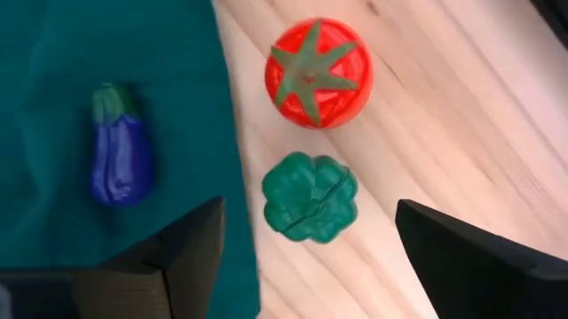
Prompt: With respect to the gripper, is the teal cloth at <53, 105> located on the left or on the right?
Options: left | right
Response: left

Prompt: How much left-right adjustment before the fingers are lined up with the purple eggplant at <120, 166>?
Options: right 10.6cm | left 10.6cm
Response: left 10.6cm

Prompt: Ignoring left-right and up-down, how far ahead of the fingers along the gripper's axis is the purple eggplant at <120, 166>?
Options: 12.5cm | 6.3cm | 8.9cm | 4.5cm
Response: 6.3cm

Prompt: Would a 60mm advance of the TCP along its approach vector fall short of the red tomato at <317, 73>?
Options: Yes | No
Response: No

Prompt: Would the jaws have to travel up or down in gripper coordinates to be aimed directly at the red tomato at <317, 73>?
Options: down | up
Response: up

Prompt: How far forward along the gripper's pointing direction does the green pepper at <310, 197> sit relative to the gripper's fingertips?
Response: 2.8cm

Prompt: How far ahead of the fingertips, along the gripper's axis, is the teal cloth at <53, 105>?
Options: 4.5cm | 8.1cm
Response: 8.1cm

